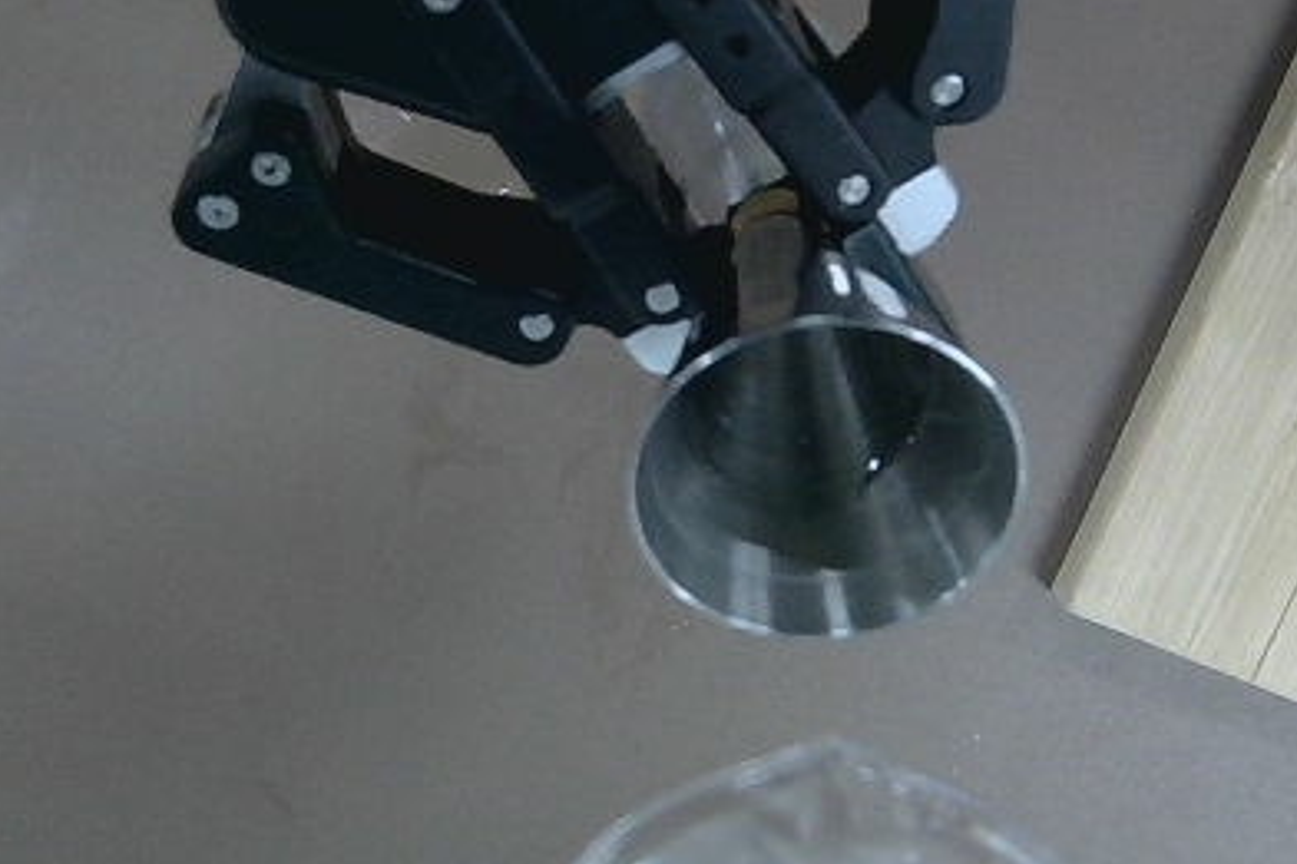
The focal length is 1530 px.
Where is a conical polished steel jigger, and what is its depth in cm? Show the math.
Position in the image: (828, 478)
Edges: (675, 372), (1015, 509)
Size in the image = sqrt((1015 - 675)**2 + (509 - 372)**2) = 367 px
Actual size ~ 5.0 cm
Depth = focal length * actual size / size in the image = 1530 * 5.0 / 367 = 20.8 cm
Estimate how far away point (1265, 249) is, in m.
0.45
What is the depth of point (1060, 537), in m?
0.48
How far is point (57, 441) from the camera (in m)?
0.47
